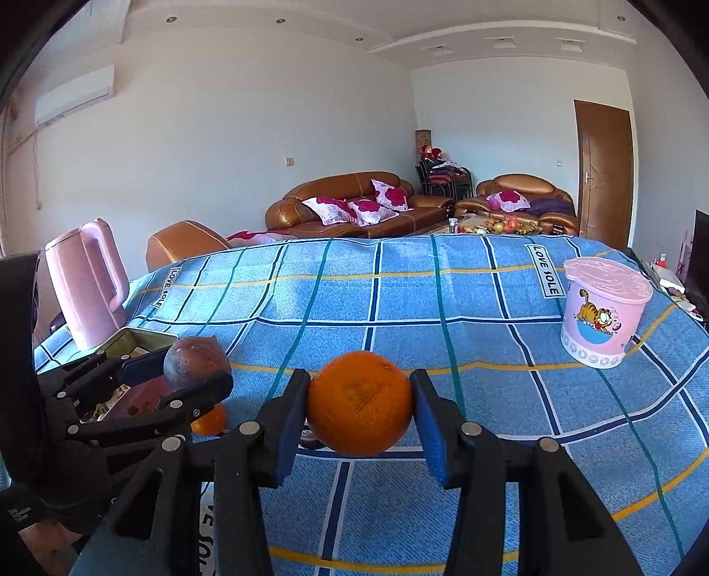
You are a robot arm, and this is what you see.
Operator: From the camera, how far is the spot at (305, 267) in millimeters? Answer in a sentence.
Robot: From where the picture was taken, the spot at (305, 267) is about 378 millimetres away.
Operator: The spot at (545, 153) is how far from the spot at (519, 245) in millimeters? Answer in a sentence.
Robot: The vector from the spot at (519, 245) to the spot at (545, 153) has a length of 3879 millimetres.
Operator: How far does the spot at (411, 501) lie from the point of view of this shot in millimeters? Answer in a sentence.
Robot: The spot at (411, 501) is at a depth of 126 millimetres.
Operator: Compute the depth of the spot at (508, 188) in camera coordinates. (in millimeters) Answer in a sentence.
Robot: The depth of the spot at (508, 188) is 2938 millimetres.
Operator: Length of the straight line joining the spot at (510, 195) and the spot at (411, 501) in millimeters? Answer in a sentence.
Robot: Measured point to point, the spot at (510, 195) and the spot at (411, 501) are 3457 millimetres apart.
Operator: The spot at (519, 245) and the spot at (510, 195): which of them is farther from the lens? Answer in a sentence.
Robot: For the spot at (519, 245) versus the spot at (510, 195), the deeper object is the spot at (510, 195).
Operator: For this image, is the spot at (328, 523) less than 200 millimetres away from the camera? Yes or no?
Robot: Yes.
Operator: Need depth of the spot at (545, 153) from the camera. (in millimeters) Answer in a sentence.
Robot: Seen from the camera, the spot at (545, 153) lies at a depth of 2648 millimetres.
